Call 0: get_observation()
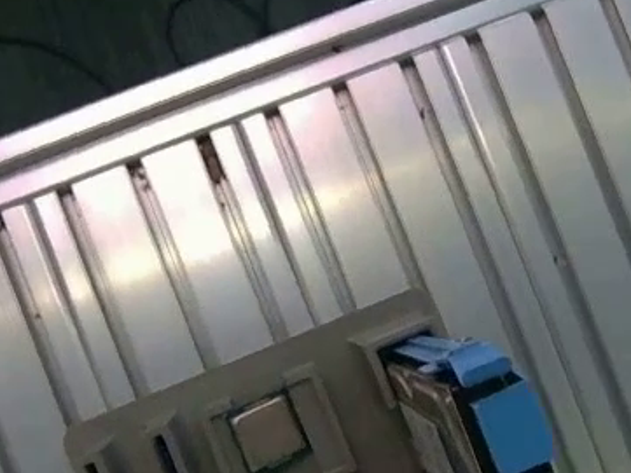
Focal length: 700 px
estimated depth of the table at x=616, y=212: 15.5 inches.
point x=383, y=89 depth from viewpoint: 15.4 inches.
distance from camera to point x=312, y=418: 13.9 inches.
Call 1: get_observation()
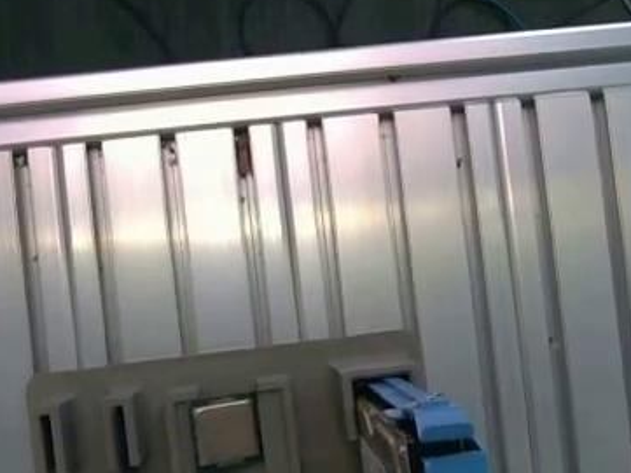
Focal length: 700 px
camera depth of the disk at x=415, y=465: 8.5 inches.
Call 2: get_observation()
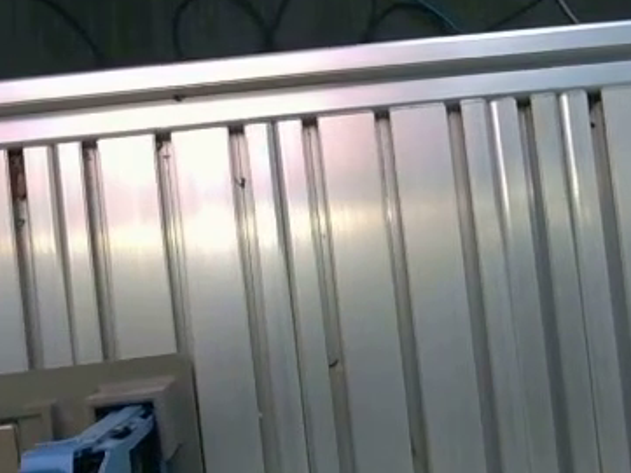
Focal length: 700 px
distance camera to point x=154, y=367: 14.1 inches.
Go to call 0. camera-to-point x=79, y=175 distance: 14.8 inches.
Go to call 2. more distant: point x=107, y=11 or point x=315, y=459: Point x=107, y=11.
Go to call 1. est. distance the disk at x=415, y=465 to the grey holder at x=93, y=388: 8.0 inches.
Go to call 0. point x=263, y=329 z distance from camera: 14.6 inches.
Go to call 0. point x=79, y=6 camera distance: 49.7 inches.
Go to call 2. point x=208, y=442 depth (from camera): 14.3 inches.
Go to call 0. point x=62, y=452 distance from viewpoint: 14.1 inches.
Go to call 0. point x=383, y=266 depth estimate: 14.9 inches.
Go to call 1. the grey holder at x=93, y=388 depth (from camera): 13.9 inches.
